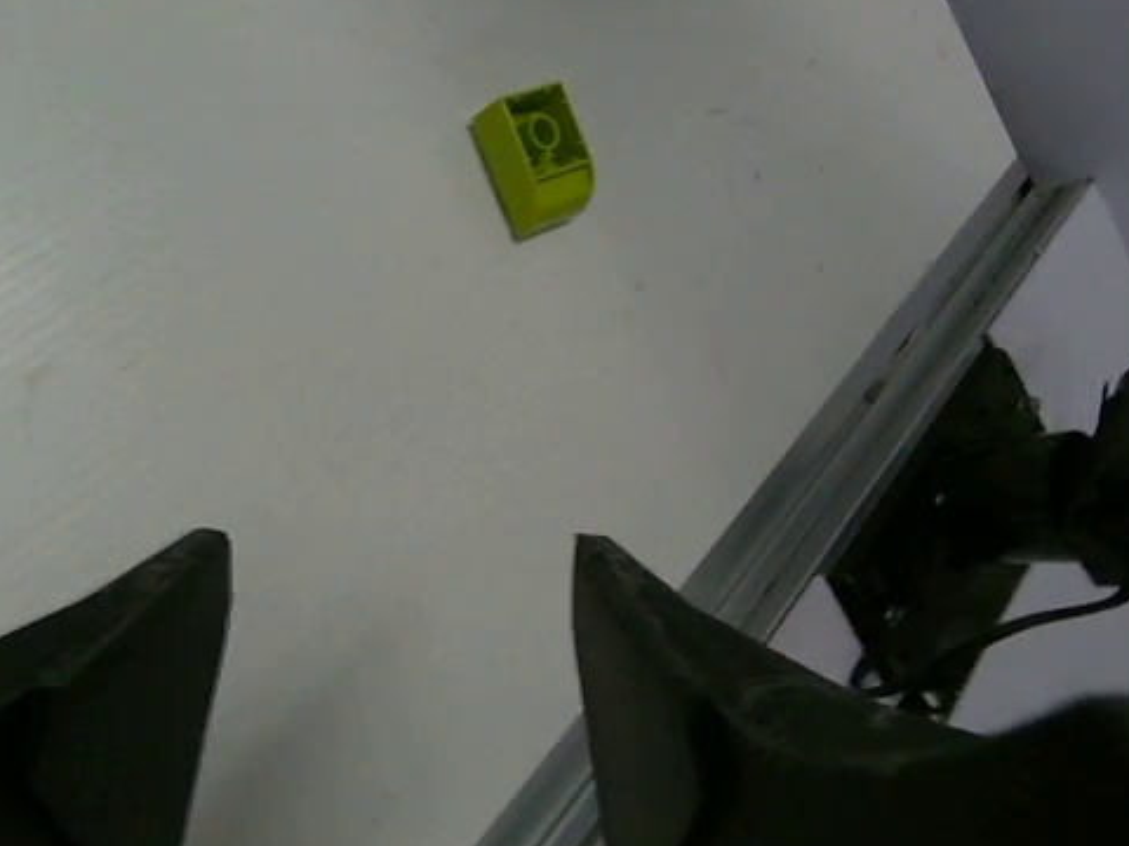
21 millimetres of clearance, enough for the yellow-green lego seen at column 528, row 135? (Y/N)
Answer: N
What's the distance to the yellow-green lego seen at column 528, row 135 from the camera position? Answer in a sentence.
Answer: The yellow-green lego seen at column 528, row 135 lies at roughly 332 millimetres from the camera.
